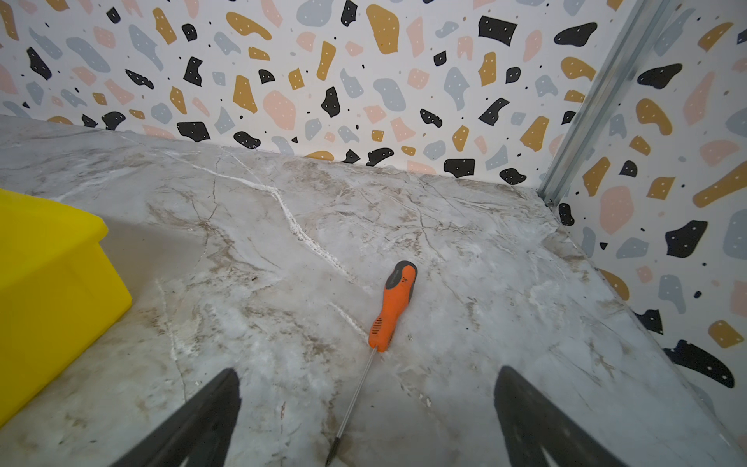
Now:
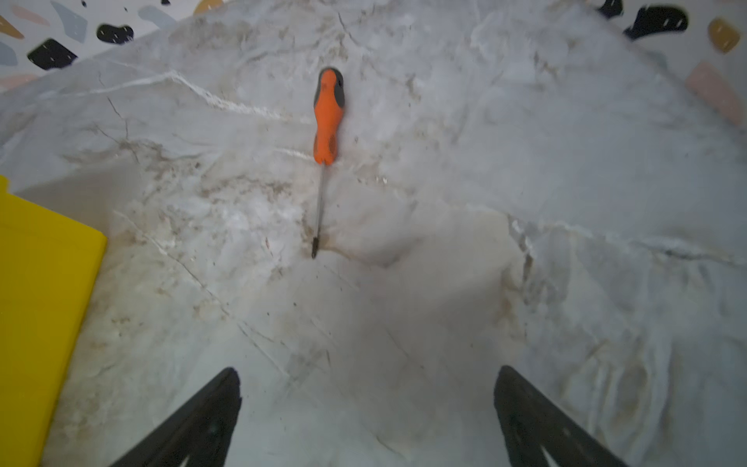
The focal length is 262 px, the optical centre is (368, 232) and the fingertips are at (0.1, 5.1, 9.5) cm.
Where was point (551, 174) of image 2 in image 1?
out of view
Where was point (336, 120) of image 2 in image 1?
[401, 310]
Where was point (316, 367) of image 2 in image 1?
out of view
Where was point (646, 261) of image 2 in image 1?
out of view
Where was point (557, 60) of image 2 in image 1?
[612, 359]
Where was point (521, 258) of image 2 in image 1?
out of view
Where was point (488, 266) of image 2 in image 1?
out of view
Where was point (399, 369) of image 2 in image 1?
out of view
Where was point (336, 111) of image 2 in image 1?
[404, 304]
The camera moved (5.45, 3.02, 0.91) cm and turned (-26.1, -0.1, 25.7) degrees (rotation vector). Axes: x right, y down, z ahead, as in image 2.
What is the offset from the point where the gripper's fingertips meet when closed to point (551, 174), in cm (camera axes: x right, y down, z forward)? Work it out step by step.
In image 1: out of view, so can't triangulate
Estimated depth ~ 17.7 cm
Right of the camera ~ 12.4 cm
Down from the camera ~ -3.6 cm
Offset = (right, down, depth) - fingertips = (12.4, -3.6, 17.7) - (0.1, 5.1, 9.5) = (12.3, -8.7, 8.2) cm
Would closing now pinch that exact spot? no
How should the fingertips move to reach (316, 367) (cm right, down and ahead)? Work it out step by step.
In image 1: out of view, so can't triangulate
Estimated depth ~ 15.7 cm
Right of the camera ~ -3.1 cm
Down from the camera ~ 7.6 cm
Offset = (right, down, depth) - fingertips = (-3.1, 7.6, 15.7) - (0.1, 5.1, 9.5) = (-3.2, 2.5, 6.2) cm
Would closing now pinch that exact spot? no
